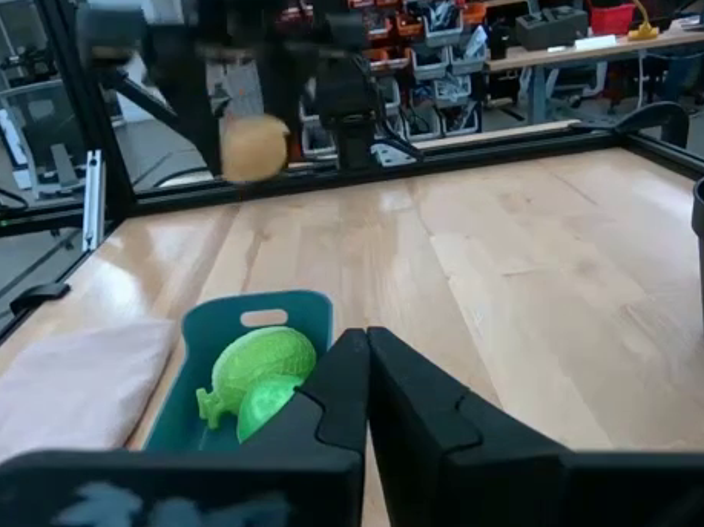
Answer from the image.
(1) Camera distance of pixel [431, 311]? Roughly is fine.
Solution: 0.41 m, roughly.
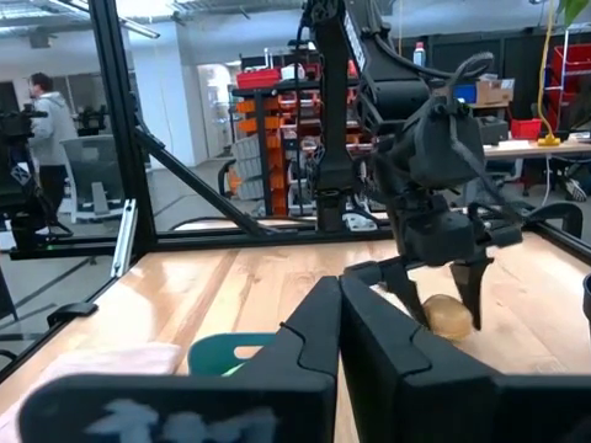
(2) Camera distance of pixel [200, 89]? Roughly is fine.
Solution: 4.71 m, roughly.
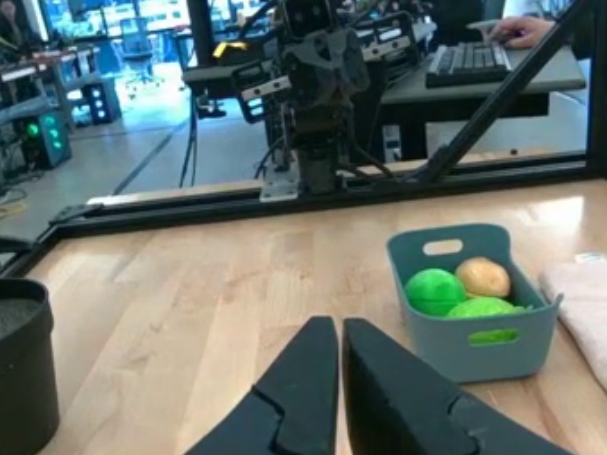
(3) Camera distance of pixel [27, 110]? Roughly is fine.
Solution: 4.13 m, roughly.
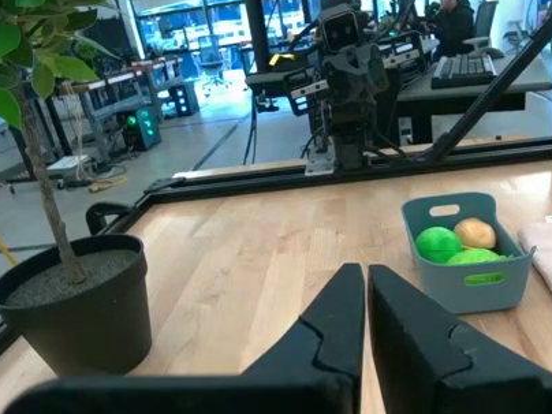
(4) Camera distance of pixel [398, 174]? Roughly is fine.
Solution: 0.72 m, roughly.
